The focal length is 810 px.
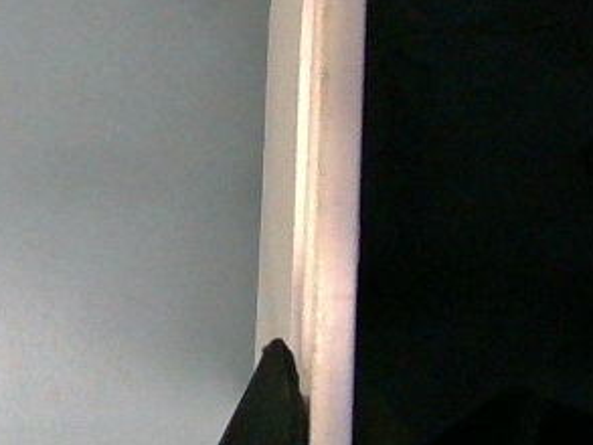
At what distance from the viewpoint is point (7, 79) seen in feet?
1.043

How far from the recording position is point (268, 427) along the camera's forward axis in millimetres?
79

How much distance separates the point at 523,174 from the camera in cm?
26.7

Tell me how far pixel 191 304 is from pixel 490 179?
0.419 feet

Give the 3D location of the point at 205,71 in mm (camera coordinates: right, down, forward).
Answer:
(-37, -61, 326)

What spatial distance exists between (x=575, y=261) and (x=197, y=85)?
0.516 feet

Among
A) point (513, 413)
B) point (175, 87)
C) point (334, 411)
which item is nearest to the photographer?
point (334, 411)

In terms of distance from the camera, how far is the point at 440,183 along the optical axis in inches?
10.41

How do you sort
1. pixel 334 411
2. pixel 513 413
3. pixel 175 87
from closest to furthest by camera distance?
pixel 334 411 → pixel 513 413 → pixel 175 87

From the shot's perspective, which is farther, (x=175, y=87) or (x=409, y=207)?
(x=175, y=87)

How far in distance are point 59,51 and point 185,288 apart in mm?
109

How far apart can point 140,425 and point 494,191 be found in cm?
16.4

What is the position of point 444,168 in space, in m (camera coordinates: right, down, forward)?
(0.047, -0.017, 0.265)

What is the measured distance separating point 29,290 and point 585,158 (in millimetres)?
211

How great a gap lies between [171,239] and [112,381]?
62mm

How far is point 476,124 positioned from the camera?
0.268 meters

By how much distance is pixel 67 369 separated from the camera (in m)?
0.317

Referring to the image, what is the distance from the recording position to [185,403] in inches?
12.67

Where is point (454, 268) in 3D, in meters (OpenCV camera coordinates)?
(0.049, 0.014, 0.261)

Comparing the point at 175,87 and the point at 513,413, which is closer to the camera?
the point at 513,413

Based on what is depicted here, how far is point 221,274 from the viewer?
12.77 inches

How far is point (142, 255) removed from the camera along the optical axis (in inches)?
12.66
